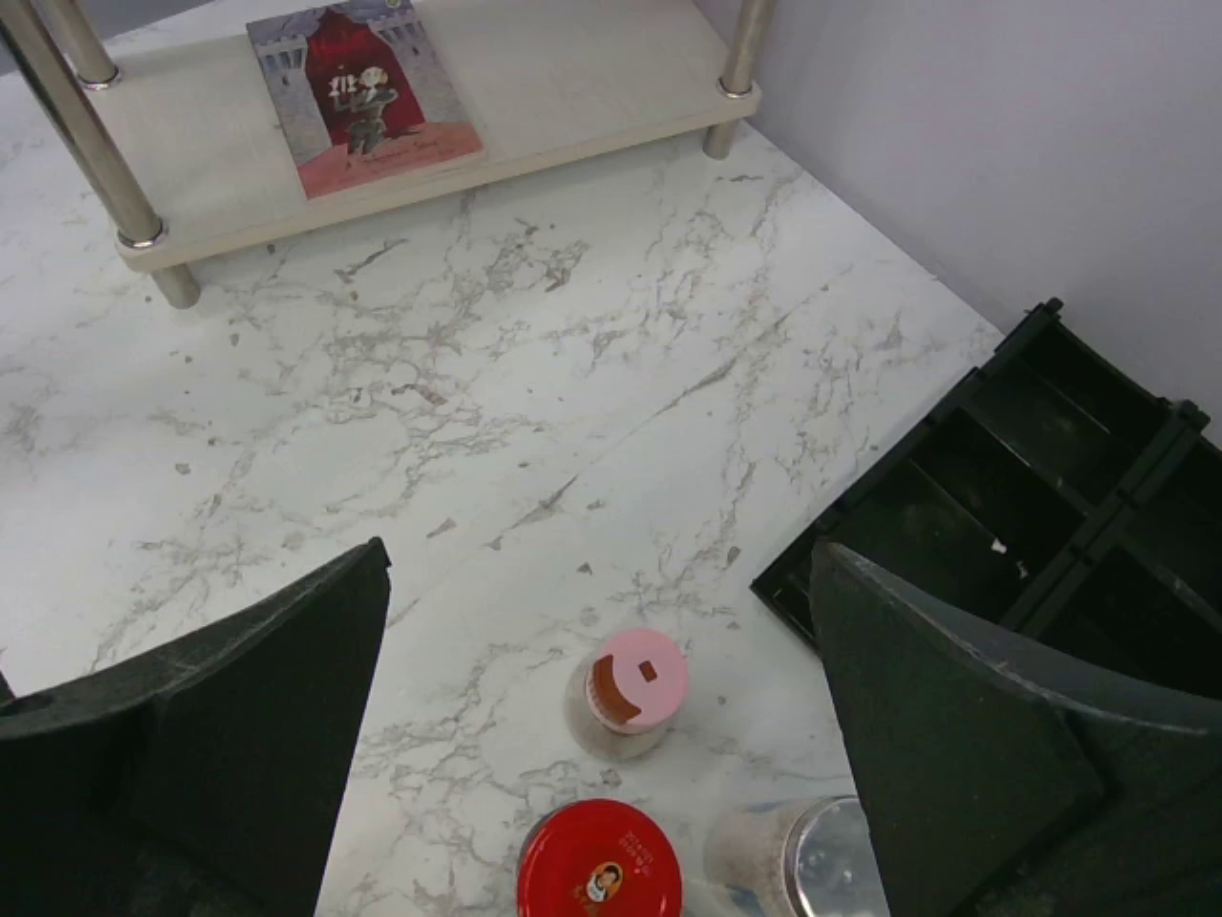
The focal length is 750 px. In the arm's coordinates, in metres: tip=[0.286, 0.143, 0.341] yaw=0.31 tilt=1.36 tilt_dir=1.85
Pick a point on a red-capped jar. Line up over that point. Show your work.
Red-capped jar: pixel (596, 858)
Spot straight below the gripper: (537, 758)
Gap right in the image: about 0.020 m
Gap up in the image: about -0.052 m
Image right, in the arm's axes = (cos(yaw), sin(yaw)) = (cos(0.31), sin(0.31)) = (0.952, 0.305)
Image up, in the arm's axes = (-sin(yaw), cos(yaw)) = (-0.305, 0.952)
Move = gap right * image right + gap up * image up = 0.020 * (0.952, 0.305) + (-0.052) * (-0.305, 0.952) = (0.035, -0.043) m
Goal = tip + move = (0.286, 0.143) + (0.035, -0.043) = (0.321, 0.100) m
Distance to move = sqrt(0.035^2 + (-0.043)^2) = 0.055 m
Lined up before moving (within 0.02 m)? 0.055 >= 0.02, so no
